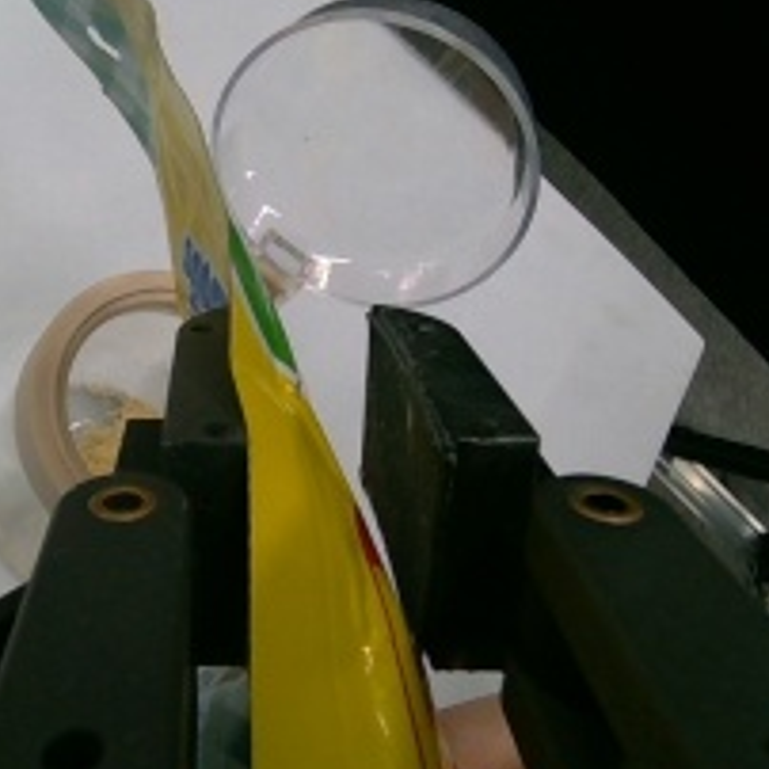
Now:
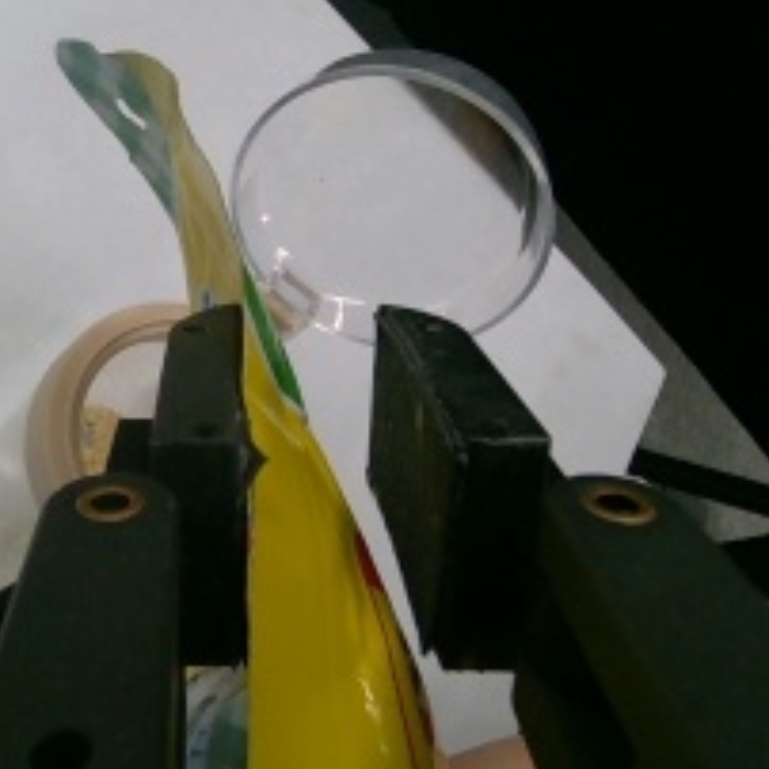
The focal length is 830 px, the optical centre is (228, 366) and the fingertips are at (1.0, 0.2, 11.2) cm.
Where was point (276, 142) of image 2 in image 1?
[258, 90]
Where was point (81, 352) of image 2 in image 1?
[66, 321]
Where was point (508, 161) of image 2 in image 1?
[496, 106]
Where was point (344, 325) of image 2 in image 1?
[336, 285]
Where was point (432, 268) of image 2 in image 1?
[423, 223]
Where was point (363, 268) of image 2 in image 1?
[354, 226]
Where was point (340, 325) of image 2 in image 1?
[332, 285]
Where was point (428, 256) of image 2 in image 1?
[419, 211]
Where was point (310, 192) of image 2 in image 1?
[295, 146]
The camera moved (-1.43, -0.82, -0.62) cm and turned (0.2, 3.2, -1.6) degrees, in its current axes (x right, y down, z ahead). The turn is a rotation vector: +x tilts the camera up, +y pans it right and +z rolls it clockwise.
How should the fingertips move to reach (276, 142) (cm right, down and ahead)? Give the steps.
Same point in image 1: (258, 90)
Lens distortion: small
Without the rotation = (258, 90) rotated by (-0.2, -3.2, 1.6) degrees = (219, 94)
Disparity in x = 219 − 276 = -57 px
Pixels from centre = 219 − 228 = -9 px
Depth = (focal length × move right − pixels from centre × move ahead) / disparity = (830 × (-1.43) − (-9) × (-0.62)) / (-57) = (-1186.9 − 5.58) / (-57) = -1192.48 / (-57) = 20.9 cm
Right of the camera = (x − centre x) × depth / focal length = (276 − 228) × 20.9 / 830 = 1.2 cm
Down from the camera = (y − centre y) × depth / focal length = (142 − 366) × 20.9 / 830 = -5.6 cm
From the fingertips = (right, down, depth) − fingertips = (1.2, -5.6, 20.9) − (1.0, 0.2, 11.2) = (0.2, -5.8, 9.7) cm
Between the fingers? no
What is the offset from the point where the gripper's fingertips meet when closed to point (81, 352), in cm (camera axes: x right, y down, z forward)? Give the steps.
Same point in image 1: (66, 321)
Lens distortion: small
Without the rotation = (66, 321) rotated by (-0.2, -3.2, 1.6) degrees = (19, 318)
Disparity in x = 19 − 81 = -62 px
Pixels from centre = 19 − 228 = -209 px
Depth = (focal length × move right − pixels from centre × move ahead) / disparity = (830 × (-1.43) − (-209) × (-0.62)) / (-62) = (-1186.9 − 129.58) / (-62) = -1316.48 / (-62) = 21.2 cm
Right of the camera = (x − centre x) × depth / focal length = (81 − 228) × 21.2 / 830 = -3.8 cm
Down from the camera = (y − centre y) × depth / focal length = (352 − 366) × 21.2 / 830 = -0.4 cm
From the fingertips = (right, down, depth) − fingertips = (-3.8, -0.4, 21.2) − (1.0, 0.2, 11.2) = (-4.8, -0.6, 10.0) cm
Between the fingers? no
